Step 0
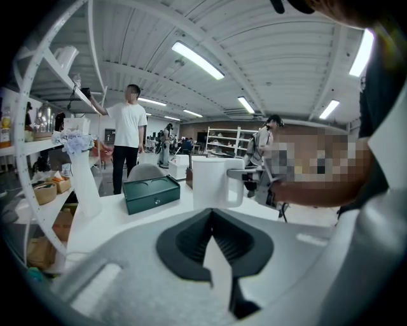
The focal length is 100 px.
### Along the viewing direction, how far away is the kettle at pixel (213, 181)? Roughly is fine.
0.3 meters

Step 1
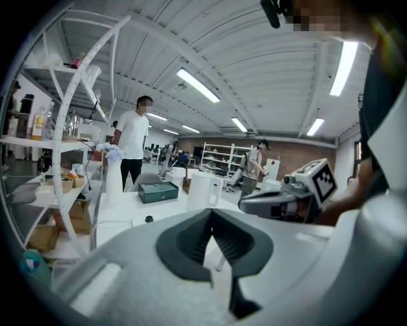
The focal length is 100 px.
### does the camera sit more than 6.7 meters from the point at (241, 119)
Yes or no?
no

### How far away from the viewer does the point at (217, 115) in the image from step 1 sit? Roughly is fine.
3.8 meters

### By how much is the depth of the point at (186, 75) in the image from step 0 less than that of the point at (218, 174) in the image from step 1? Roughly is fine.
2.9 meters

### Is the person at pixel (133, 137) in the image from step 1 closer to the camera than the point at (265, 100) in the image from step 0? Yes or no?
yes

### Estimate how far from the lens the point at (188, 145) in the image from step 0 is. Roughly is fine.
4.3 meters

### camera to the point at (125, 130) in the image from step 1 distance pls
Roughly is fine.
1.0 meters

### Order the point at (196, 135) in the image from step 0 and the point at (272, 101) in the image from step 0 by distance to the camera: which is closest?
the point at (272, 101) in the image from step 0

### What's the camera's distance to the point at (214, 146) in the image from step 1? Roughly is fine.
5.4 meters

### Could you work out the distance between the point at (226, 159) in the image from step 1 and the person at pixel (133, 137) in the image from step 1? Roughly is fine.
4.4 meters

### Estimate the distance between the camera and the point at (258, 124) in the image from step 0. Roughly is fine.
4.0 meters

